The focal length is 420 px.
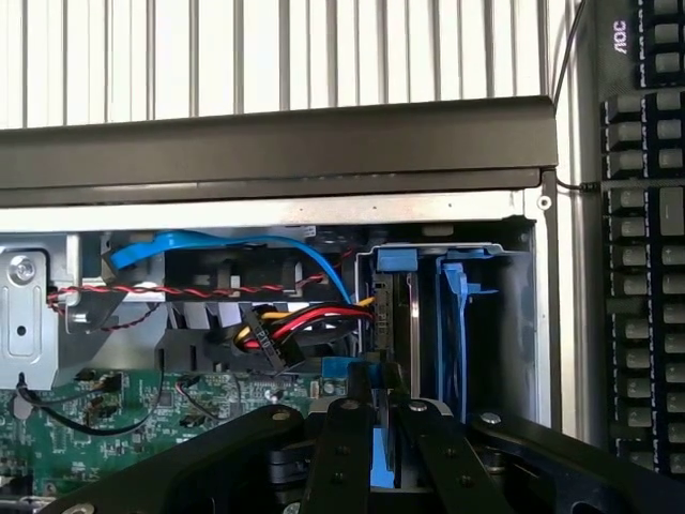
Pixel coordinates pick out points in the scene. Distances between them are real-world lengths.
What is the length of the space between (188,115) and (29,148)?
0.19 m

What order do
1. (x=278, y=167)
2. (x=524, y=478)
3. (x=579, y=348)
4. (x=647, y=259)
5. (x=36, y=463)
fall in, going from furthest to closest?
(x=36, y=463) > (x=579, y=348) > (x=647, y=259) > (x=278, y=167) > (x=524, y=478)

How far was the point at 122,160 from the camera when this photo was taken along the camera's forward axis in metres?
0.17

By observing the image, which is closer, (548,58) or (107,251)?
(107,251)

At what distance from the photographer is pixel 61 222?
0.585ft

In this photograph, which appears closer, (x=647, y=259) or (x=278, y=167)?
(x=278, y=167)

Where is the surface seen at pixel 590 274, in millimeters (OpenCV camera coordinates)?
(183, 10, 308)

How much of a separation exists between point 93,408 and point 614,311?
40.1cm

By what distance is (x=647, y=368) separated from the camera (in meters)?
0.27

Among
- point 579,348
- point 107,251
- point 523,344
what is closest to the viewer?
point 523,344

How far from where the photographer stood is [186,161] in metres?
0.17

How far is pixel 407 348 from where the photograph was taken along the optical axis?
0.18 metres

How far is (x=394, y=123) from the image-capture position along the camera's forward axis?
0.521 feet

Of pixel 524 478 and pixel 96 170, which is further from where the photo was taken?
pixel 96 170

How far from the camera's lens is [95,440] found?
339mm

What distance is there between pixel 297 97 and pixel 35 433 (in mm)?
354

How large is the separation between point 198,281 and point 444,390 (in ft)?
0.48

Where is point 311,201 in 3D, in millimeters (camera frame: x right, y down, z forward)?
(-12, -23, 163)

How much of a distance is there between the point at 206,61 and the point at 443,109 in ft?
0.91

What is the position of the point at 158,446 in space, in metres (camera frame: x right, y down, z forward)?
(-0.146, 0.147, 0.333)

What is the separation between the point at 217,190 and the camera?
16.8 centimetres

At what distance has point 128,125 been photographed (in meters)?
0.18

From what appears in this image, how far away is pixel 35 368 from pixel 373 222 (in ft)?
0.77
